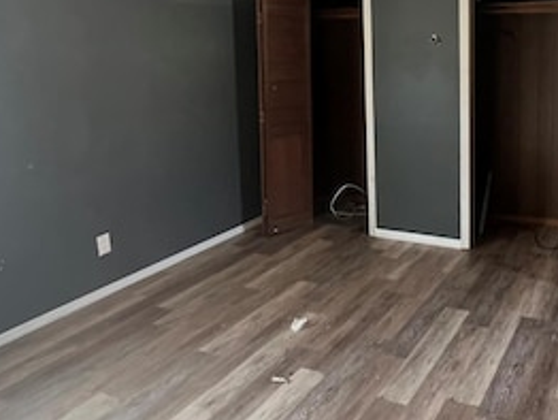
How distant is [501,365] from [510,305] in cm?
61

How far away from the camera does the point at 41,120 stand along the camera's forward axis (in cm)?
340

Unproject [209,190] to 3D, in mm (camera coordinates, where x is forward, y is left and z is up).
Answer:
(4423, 445, 183)

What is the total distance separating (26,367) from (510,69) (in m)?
3.62

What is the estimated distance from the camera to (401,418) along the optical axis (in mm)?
2400

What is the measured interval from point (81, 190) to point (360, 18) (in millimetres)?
2485

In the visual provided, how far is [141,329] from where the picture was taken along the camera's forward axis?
3435 millimetres

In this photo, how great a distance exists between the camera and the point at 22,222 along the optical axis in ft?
11.3

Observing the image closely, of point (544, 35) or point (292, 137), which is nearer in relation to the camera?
point (544, 35)

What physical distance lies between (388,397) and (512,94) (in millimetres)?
2748

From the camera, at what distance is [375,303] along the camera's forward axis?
3.36 m

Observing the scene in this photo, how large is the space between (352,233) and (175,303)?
1.49m

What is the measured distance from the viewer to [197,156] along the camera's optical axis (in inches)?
168

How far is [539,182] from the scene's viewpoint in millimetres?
4195

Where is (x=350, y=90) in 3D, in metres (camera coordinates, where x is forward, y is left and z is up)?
(4.97, -0.68, 1.11)

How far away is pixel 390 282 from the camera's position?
11.8 ft

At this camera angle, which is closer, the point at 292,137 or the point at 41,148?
the point at 41,148

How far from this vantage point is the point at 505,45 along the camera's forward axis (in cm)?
404

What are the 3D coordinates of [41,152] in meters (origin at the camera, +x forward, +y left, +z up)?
(3.43, 1.21, 0.36)

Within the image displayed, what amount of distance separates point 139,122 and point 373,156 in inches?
65.1

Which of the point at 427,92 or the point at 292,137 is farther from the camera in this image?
the point at 292,137
